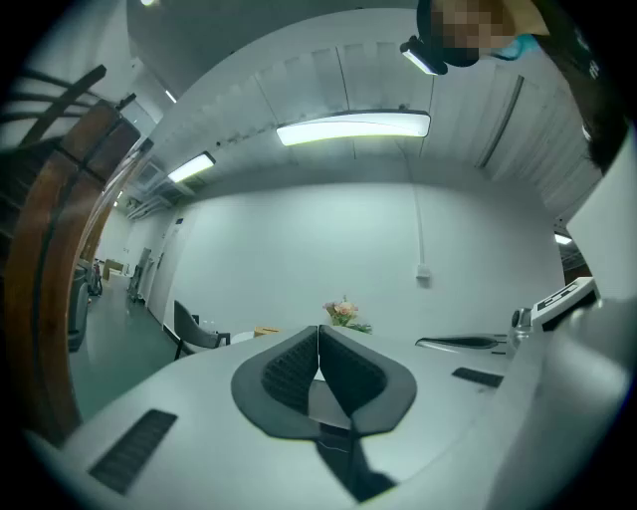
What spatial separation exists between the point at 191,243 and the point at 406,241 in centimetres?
285.8

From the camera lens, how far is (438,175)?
122.1 centimetres

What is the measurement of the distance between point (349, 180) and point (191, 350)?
2.245 meters

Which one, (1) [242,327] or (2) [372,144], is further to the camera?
(2) [372,144]

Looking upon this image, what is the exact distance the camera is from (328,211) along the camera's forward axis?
1.428 m

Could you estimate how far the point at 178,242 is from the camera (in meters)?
2.162

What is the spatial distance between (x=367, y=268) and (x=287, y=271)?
2.284 feet

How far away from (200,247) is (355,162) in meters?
2.359

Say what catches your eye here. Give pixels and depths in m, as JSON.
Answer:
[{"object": "dark chair", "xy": [194, 335], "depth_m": 0.833}]

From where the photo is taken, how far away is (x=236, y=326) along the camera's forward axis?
4.251ft

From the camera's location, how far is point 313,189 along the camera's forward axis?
62.34 inches

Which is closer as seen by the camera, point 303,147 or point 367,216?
point 367,216

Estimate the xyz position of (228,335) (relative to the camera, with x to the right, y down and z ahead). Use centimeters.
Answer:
(-71.6, 65.5, 102.4)

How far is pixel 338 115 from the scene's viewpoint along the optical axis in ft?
2.912

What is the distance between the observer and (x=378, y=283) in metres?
1.088

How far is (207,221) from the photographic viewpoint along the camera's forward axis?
2.025 meters

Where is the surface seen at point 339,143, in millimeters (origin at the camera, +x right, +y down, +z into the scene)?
(250, -1239, 1474)

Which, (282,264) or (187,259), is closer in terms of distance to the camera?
(282,264)
